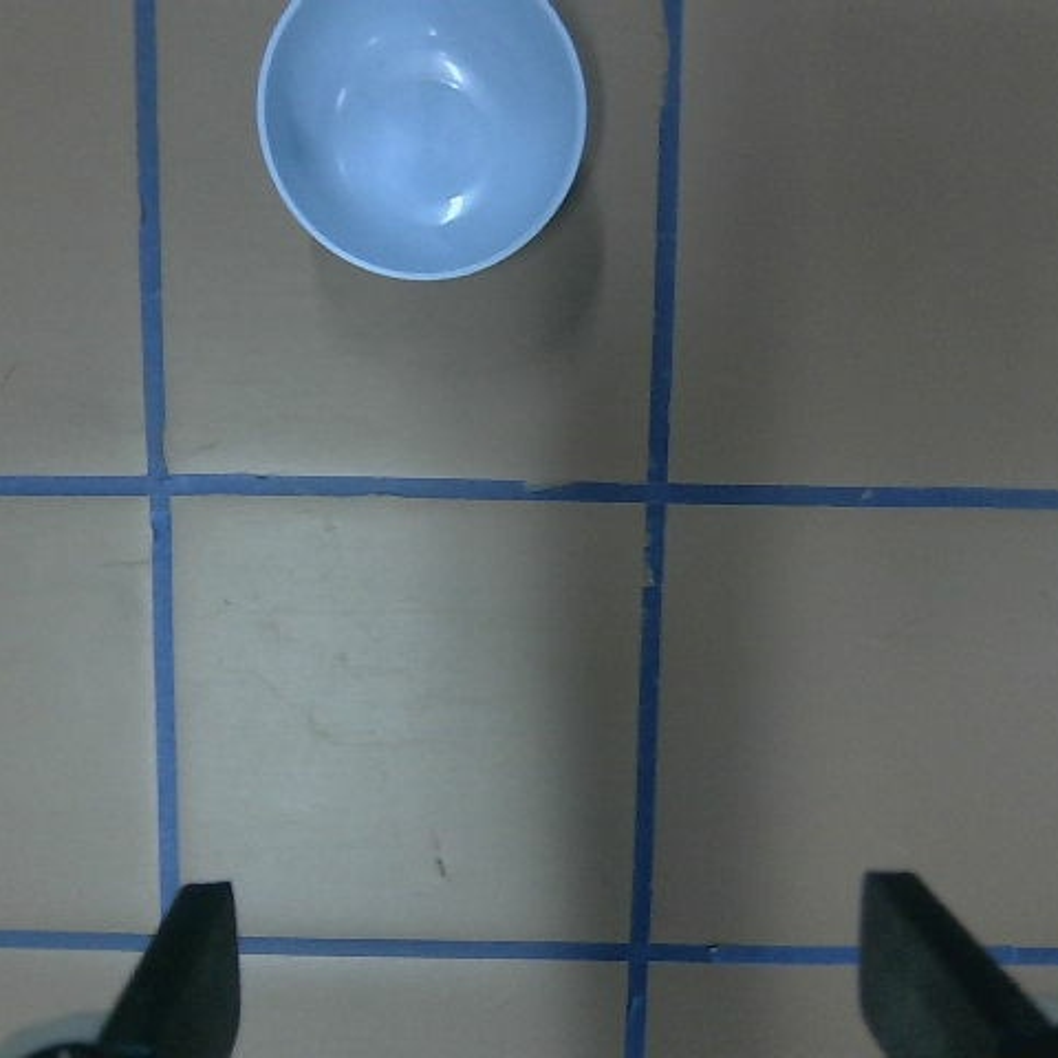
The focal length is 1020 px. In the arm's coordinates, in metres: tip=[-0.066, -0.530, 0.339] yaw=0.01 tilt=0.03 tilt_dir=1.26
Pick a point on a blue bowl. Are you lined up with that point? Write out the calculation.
Blue bowl: pixel (424, 122)
Spot straight below the gripper: (486, 589)
Error right in the picture ≈ -0.024 m
Error up in the picture ≈ 0.219 m
Picture right, in the arm's axes = (cos(yaw), sin(yaw)) = (cos(0.01), sin(0.01)) = (1.000, 0.010)
Picture up, in the arm's axes = (-sin(yaw), cos(yaw)) = (-0.010, 1.000)
Move = error right × picture right + error up × picture up = -0.024 × (1.000, 0.010) + 0.219 × (-0.010, 1.000) = (-0.026, 0.219) m
Target = tip + move = (-0.066, -0.530) + (-0.026, 0.219) = (-0.092, -0.311) m
Length of the move = √((-0.026)² + 0.219²) = 0.221 m
Lined up (within 0.02 m)? 0.221 ≥ 0.02, so no
